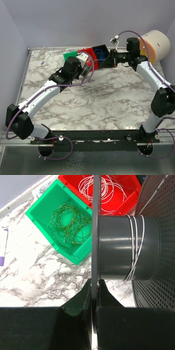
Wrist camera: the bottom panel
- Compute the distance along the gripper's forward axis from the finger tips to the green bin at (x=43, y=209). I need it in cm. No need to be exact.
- Still 27 centimeters.
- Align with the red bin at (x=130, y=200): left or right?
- Right, I think.
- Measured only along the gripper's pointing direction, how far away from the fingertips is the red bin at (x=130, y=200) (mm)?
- About 251 millimeters along the axis.
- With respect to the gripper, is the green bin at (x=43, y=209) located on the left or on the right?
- Left, I think.
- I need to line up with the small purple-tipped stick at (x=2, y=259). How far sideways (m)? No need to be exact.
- My estimate is 0.32 meters left.
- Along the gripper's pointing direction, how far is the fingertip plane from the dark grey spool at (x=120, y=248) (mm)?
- Approximately 23 millimeters.
